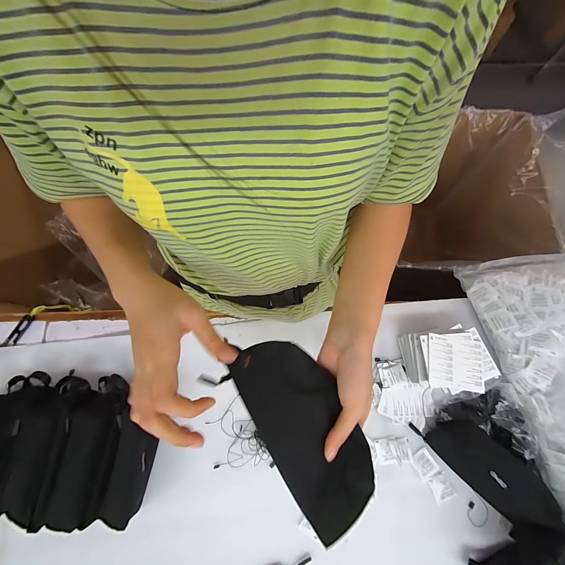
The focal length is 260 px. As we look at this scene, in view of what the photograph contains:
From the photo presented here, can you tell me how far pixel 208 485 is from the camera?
18.60 inches

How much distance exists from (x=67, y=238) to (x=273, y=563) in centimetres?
116.6

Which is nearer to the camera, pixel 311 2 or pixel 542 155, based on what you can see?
pixel 311 2

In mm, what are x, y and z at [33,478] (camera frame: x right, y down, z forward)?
(-375, 295, 395)

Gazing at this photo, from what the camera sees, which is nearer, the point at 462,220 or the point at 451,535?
the point at 451,535

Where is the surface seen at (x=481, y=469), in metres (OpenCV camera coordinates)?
(0.344, 0.323, 0.452)

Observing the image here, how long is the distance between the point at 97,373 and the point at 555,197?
129.4 cm

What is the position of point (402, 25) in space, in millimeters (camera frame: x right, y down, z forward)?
(70, -150, 153)

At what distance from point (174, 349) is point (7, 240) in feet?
3.803

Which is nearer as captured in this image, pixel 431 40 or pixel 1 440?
pixel 431 40

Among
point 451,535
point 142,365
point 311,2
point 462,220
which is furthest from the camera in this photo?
point 462,220

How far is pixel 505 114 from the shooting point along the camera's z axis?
0.938 metres

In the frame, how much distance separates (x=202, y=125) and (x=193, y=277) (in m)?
0.225

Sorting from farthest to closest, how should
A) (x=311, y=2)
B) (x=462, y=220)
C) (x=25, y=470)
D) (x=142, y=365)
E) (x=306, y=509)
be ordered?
(x=462, y=220) > (x=25, y=470) > (x=306, y=509) > (x=142, y=365) > (x=311, y=2)

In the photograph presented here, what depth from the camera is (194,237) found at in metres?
0.258

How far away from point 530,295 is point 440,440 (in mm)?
325

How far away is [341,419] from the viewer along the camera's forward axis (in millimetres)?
269

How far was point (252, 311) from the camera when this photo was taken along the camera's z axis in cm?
41.3

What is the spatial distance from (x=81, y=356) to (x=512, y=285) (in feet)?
2.881

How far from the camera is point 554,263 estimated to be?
55.3 centimetres

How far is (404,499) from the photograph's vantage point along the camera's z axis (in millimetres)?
472

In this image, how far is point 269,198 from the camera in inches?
8.86

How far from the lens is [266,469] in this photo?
483mm
